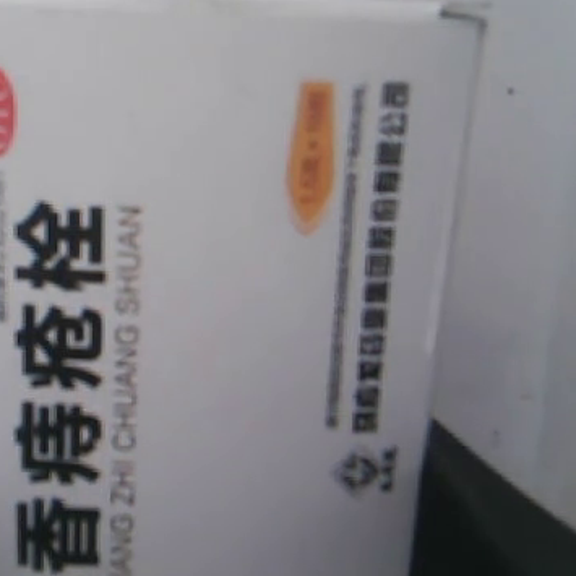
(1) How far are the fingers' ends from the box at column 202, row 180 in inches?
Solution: 2.2 inches
